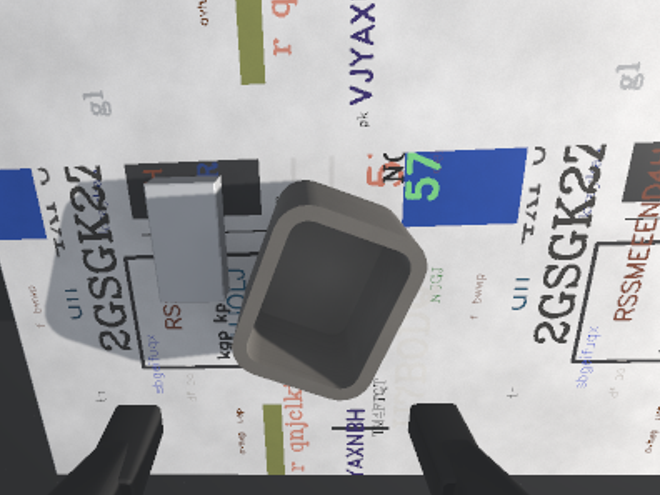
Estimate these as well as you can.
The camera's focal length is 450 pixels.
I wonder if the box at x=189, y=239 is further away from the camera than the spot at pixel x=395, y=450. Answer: No
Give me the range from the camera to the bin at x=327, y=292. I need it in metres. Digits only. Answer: 0.268
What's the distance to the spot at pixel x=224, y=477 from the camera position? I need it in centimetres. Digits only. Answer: 123.3
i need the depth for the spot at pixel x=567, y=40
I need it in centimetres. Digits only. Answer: 23.6
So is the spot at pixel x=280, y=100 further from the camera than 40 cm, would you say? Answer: No
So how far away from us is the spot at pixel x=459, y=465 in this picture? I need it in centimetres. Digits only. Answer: 8.8
